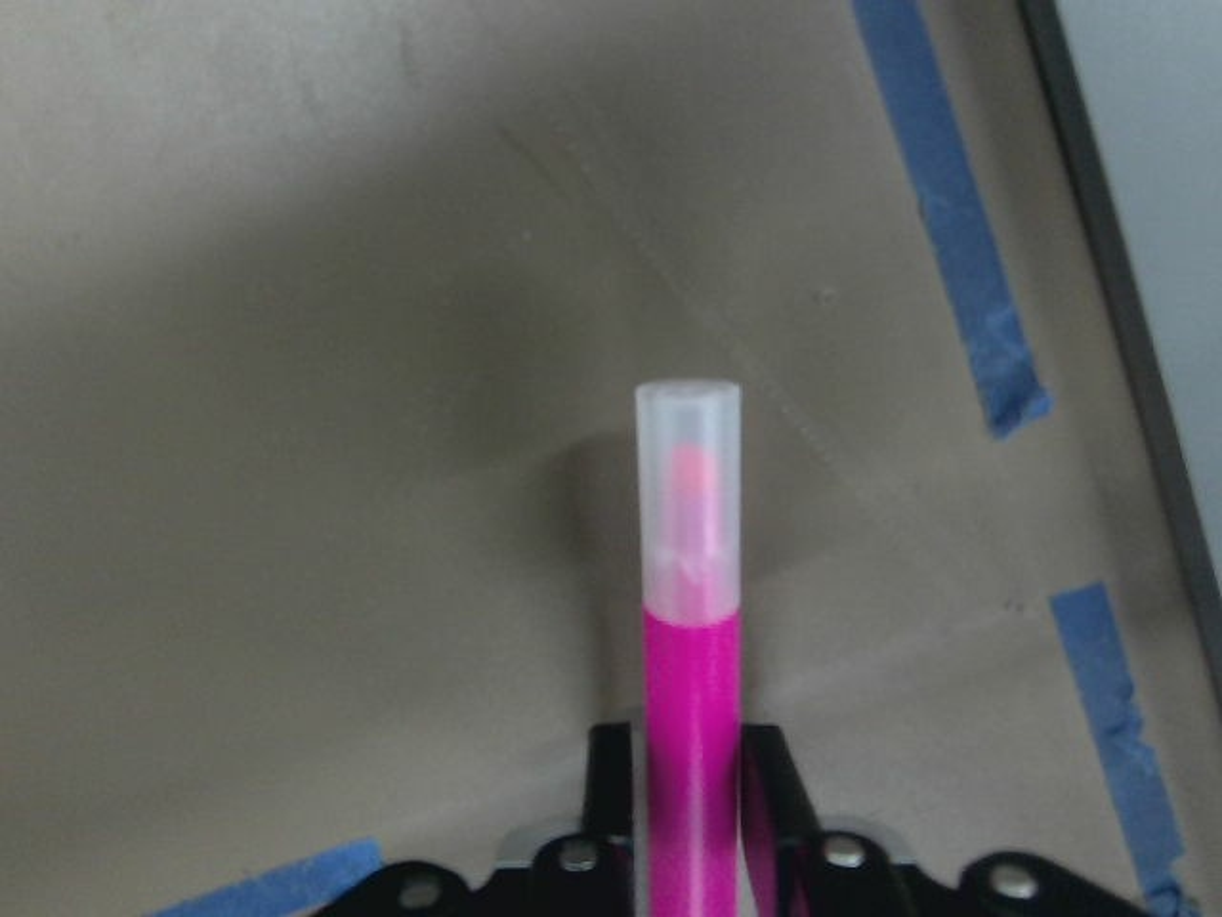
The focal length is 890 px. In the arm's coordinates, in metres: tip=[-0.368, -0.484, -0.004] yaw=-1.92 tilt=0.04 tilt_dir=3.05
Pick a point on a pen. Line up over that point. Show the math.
Pen: pixel (684, 419)
Going straight down, the gripper lands at: (684, 779)
Error right in the image ≈ -0.001 m
Error up in the image ≈ 0.066 m
Image right, in the arm's axes = (cos(yaw), sin(yaw)) = (cos(-1.92), sin(-1.92)) = (-0.342, -0.940)
Image up, in the arm's axes = (-sin(yaw), cos(yaw)) = (0.940, -0.342)
Move = error right · image right + error up · image up = -0.001 · (-0.342, -0.940) + 0.066 · (0.940, -0.342) = (0.062, -0.022) m
Goal = tip + move = (-0.368, -0.484) + (0.062, -0.022) = (-0.306, -0.506) m
Length of the move = √(0.062² + (-0.022)²) = 0.066 m
Lined up before moving (within 0.02 m)? 0.066 ≥ 0.02, so no
